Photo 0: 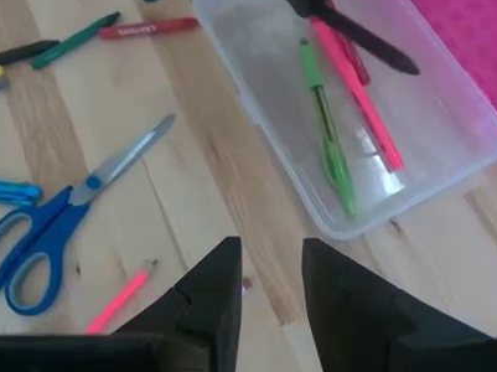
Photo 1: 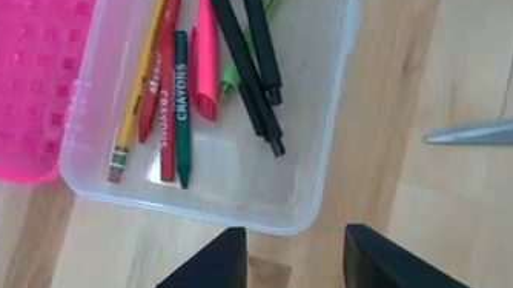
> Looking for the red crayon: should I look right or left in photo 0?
left
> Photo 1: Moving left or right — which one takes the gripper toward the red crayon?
left
